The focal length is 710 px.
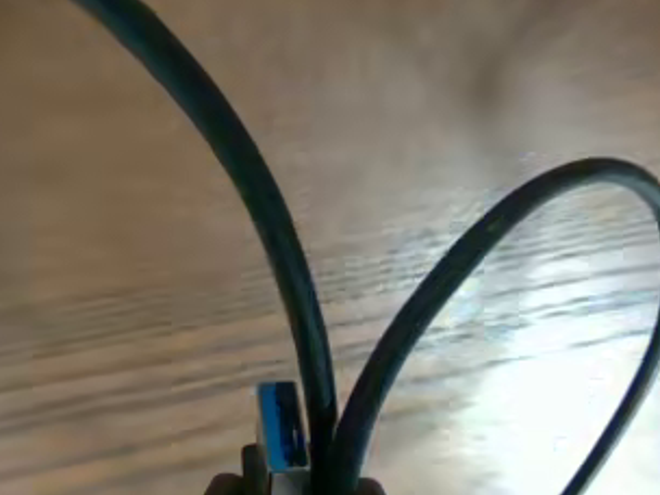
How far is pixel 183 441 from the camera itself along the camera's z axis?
0.514 ft

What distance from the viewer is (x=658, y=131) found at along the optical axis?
0.166 meters

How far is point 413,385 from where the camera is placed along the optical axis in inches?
6.74

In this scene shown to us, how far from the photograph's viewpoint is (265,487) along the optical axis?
8.3 cm

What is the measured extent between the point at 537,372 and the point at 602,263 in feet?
0.105

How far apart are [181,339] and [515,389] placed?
88mm

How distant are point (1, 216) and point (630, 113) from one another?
0.135 m

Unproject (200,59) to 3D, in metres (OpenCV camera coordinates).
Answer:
(-0.023, -0.034, 0.128)

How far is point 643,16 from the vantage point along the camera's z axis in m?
0.154

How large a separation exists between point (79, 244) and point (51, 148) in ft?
0.062

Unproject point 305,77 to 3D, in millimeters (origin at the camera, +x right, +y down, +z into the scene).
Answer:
(-5, -32, 136)

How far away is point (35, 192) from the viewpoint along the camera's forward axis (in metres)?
0.128

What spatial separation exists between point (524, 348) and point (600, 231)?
3.4cm

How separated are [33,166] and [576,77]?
11.2cm

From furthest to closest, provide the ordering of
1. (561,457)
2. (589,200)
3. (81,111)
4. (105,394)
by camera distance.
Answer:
(561,457)
(589,200)
(105,394)
(81,111)

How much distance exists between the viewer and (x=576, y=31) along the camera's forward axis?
150mm

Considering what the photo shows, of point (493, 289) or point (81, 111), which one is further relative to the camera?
point (493, 289)

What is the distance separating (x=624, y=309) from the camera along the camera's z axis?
0.184 metres

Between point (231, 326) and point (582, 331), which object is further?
point (582, 331)

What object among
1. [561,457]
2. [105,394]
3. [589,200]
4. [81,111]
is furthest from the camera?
[561,457]

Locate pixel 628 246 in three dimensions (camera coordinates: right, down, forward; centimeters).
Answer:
(7.4, 0.0, 17.6)

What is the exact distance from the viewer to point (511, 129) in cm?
15.4
